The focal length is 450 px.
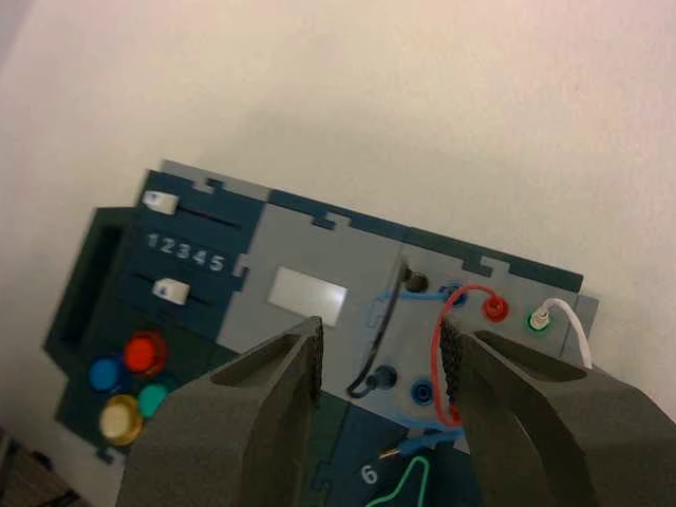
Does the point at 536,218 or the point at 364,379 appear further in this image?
the point at 536,218

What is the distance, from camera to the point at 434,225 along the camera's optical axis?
1.149 ft

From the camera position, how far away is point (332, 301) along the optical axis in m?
0.277

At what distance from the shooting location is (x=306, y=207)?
0.967 ft

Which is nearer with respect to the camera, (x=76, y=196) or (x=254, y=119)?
(x=254, y=119)

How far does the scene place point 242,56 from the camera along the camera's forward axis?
1.480 feet

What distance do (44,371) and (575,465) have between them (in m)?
0.524

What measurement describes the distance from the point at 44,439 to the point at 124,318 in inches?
8.76

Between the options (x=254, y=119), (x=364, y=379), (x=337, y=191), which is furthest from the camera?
(x=254, y=119)

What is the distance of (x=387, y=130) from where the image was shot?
0.380 m

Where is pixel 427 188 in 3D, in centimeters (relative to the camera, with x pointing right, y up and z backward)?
(7.2, 5.2, -35.8)

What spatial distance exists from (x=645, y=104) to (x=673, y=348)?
6.78 inches

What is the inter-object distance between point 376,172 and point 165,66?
0.907 ft

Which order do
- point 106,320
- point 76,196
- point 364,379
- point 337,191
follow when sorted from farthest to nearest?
point 76,196
point 337,191
point 106,320
point 364,379

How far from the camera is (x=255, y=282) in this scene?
0.298 meters

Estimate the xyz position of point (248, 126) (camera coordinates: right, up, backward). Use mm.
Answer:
(-85, 122, -431)

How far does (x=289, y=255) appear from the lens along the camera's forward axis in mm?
292

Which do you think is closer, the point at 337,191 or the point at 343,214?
the point at 343,214

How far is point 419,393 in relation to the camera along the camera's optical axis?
9.75 inches

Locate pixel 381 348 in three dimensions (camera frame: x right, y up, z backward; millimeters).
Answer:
(26, -55, -261)

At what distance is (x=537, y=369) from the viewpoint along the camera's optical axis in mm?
93

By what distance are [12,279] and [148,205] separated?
292 millimetres

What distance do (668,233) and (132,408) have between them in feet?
1.247
